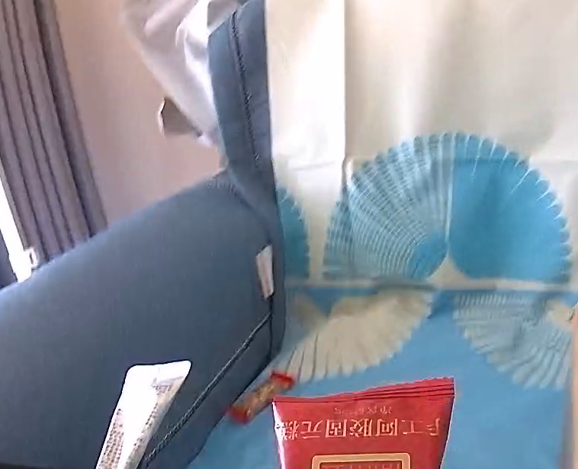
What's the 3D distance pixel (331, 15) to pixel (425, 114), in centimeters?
It's about 16.2 centimeters.
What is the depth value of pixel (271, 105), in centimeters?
Roughly 66.9 centimeters.
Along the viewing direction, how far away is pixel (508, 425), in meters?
I'd say 0.412 meters.
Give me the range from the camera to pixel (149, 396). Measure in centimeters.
Pixel (149, 396) sits about 27.1 centimeters away.
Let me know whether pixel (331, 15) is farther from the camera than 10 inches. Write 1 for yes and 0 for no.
1
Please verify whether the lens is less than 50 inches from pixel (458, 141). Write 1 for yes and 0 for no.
1
